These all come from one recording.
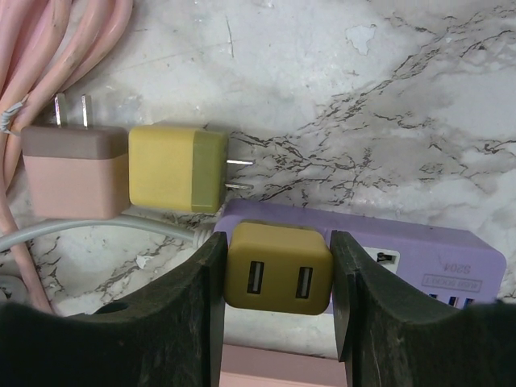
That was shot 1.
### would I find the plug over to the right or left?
left

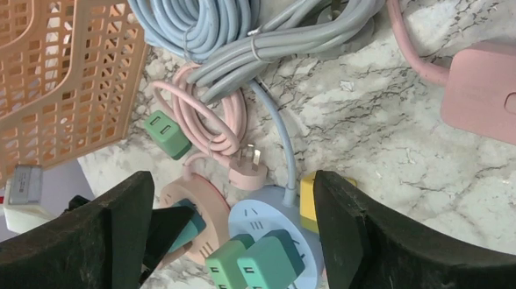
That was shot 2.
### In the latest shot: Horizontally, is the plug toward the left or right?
left

